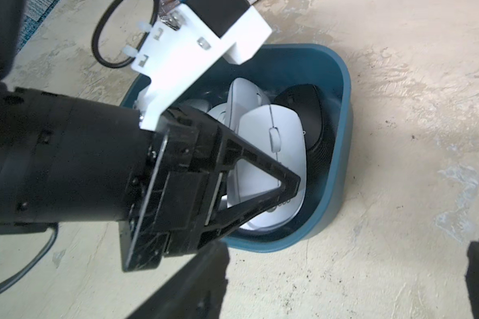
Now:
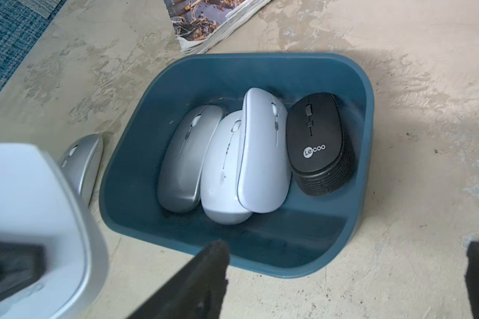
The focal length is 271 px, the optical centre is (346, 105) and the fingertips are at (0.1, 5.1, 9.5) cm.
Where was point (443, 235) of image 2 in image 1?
[419, 215]
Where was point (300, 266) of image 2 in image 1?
[281, 250]
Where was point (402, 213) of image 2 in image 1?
[380, 195]
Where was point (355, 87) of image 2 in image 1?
[335, 76]
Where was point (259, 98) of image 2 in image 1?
[244, 87]
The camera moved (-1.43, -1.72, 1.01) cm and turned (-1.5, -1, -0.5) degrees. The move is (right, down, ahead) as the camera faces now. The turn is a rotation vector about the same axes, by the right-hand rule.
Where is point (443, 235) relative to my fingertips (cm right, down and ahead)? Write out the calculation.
Match in image 1: (419, 215)
Lens distortion: small
With the camera's turn undone = (419, 215) rotated by (1.5, 1, 0.5) degrees = (422, 208)
Shift in y = 208 - 235 = -27 px
Pixels from centre = 208 - 105 = 103 px
Depth = (focal length × move down - pixels from centre × move ahead) / shift = (271 × (-1.72) - 103 × 1.01) / (-27) = (-466.12 - 104.03) / (-27) = -570.15 / (-27) = 21.1 cm
Right of the camera ≈ 7.6 cm
Down from the camera ≈ 9.5 cm
From the fingertips = (right, down, depth) - fingertips = (7.6, 9.5, 21.1) - (0.1, 5.1, 9.5) = (7.5, 4.4, 11.6) cm
Would closing now pinch that exact spot? no
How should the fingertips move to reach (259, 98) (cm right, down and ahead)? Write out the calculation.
Match in image 1: (244, 87)
Lens distortion: small, but non-square pixels can throw off triangulation
Estimated depth ≈ 26.8 cm
Right of the camera = (x - centre x) × depth / focal length = (259 - 346) × 26.8 / 271 = -8.6 cm
Down from the camera = (y - centre y) × depth / focal length = (98 - 105) × 26.8 / 271 = -0.7 cm
From the fingertips = (right, down, depth) - fingertips = (-8.6, -0.7, 26.8) - (0.1, 5.1, 9.5) = (-8.7, -5.8, 17.3) cm
Would closing now pinch that exact spot? no
